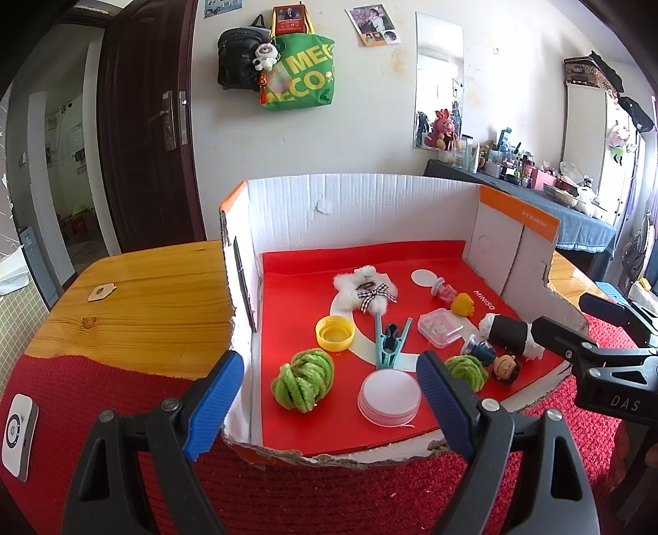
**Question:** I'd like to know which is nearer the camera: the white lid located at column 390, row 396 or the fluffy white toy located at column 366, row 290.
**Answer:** The white lid

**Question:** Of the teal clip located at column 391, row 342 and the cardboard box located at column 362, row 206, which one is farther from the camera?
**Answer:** The cardboard box

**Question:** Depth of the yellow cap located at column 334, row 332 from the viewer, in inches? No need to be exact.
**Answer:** 8 inches

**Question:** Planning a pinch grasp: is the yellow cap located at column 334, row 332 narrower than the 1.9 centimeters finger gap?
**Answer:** Nope

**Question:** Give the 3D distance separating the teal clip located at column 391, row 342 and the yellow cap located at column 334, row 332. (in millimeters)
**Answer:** 47 millimeters

